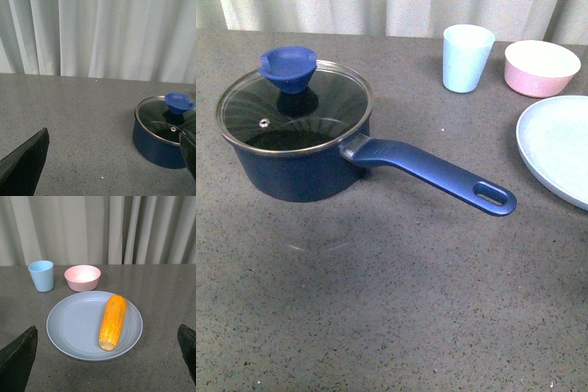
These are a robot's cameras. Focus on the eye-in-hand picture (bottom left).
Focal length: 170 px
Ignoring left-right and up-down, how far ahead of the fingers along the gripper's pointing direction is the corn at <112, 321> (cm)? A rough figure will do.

About 21 centimetres.

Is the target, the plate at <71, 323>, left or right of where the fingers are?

Looks like left.

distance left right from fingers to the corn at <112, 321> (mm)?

I'd say 33 millimetres right.

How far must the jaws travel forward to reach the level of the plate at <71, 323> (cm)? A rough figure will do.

About 25 centimetres along the axis.

